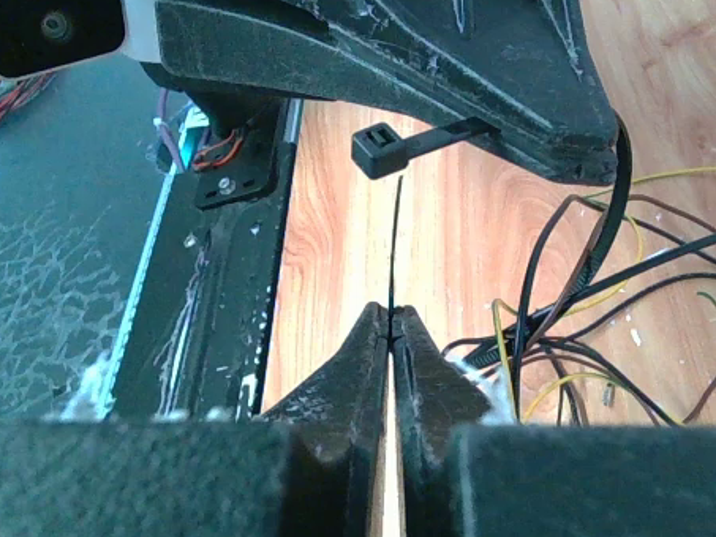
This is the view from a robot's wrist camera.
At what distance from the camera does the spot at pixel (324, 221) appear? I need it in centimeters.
~42.7cm.

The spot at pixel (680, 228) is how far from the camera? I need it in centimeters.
~30.8cm.

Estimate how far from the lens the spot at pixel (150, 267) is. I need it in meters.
~0.488m.

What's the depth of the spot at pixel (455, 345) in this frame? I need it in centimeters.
~33.3cm.

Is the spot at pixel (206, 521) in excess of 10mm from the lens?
Yes.

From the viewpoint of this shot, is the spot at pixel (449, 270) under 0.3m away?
No.

